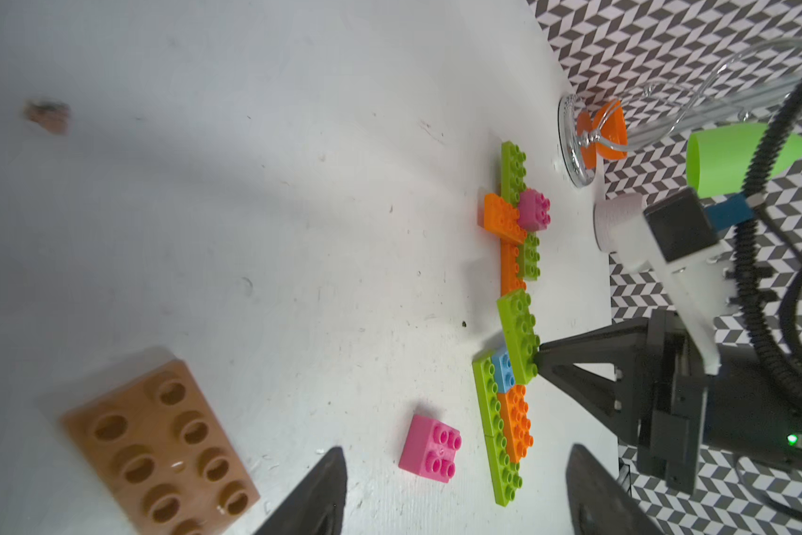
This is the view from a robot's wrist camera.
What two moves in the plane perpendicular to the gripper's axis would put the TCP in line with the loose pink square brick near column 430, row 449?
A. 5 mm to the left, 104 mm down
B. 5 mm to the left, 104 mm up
A
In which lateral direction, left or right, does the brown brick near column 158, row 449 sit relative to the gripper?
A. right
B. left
B
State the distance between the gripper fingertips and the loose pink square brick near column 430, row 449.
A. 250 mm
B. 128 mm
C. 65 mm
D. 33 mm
B
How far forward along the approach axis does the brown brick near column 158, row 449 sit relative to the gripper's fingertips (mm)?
10 mm
